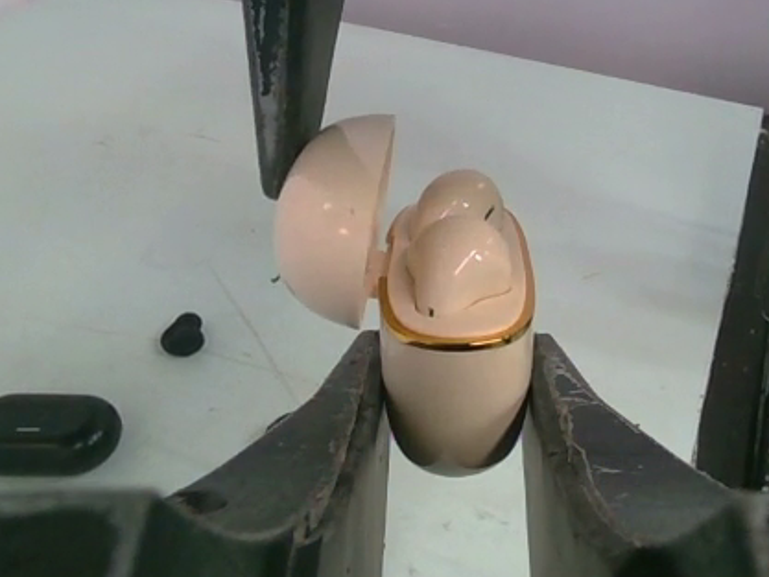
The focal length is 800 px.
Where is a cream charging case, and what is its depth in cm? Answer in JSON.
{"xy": [452, 347], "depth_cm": 10.5}
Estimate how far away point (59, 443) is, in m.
0.34
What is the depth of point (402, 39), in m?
0.76
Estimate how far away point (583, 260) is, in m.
0.50
